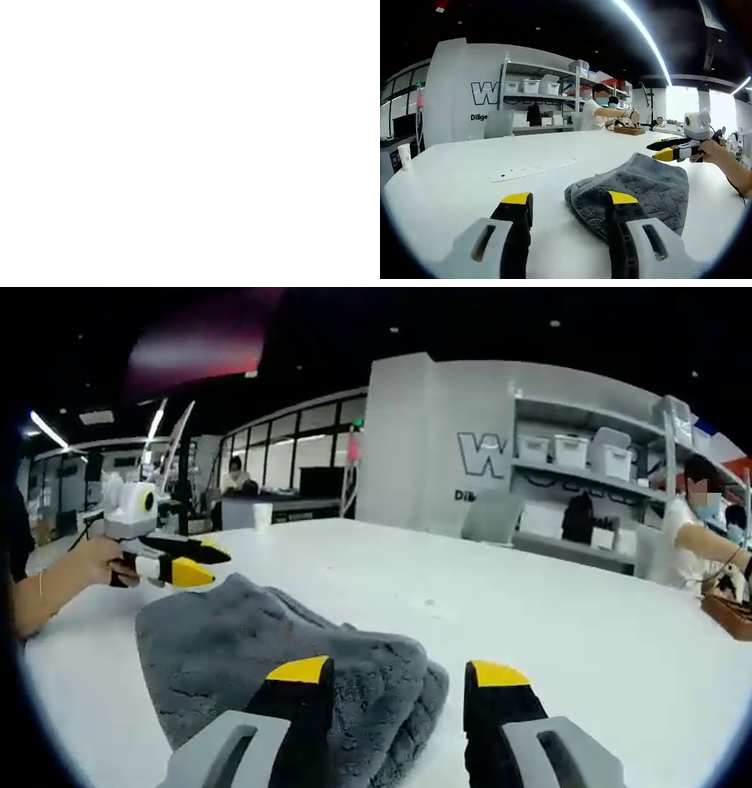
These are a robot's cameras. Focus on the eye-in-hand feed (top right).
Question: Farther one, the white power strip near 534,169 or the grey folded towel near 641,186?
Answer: The farther one is the white power strip.

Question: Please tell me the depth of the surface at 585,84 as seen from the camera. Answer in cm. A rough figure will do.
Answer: Roughly 336 cm from the viewpoint.

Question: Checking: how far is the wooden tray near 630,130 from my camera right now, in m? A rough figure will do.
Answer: About 1.09 m from the camera.

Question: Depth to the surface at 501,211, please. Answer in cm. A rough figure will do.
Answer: About 7 cm.

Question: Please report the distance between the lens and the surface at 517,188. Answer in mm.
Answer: Approximately 218 mm.

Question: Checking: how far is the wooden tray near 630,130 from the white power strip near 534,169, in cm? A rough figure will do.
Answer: Roughly 106 cm in a straight line.

